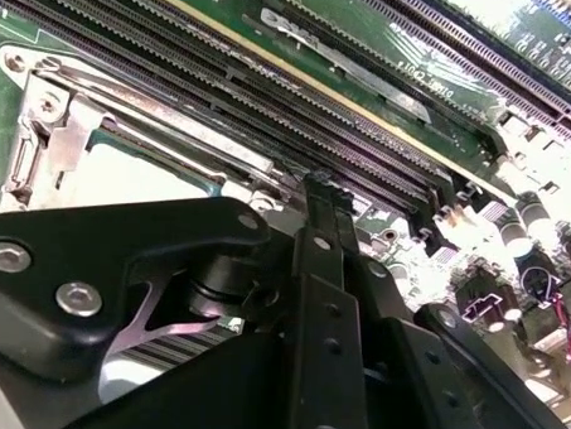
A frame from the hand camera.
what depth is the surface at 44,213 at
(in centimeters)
8.4
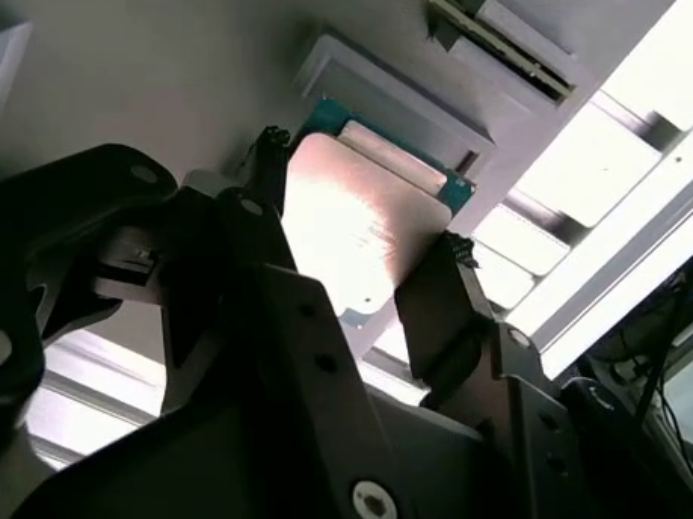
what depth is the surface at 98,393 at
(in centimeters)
24.0
